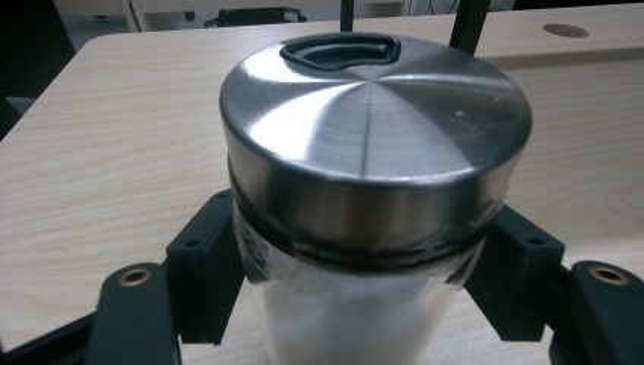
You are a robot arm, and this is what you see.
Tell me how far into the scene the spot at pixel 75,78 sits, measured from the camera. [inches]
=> approx. 12.3 inches
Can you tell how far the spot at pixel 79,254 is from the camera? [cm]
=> approx. 18.0 centimeters
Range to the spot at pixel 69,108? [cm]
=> approx. 27.7 centimeters
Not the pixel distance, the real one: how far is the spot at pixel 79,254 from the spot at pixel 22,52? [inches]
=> approx. 46.3 inches
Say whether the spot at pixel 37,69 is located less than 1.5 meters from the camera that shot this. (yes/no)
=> yes
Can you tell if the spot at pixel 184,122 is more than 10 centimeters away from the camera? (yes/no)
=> yes
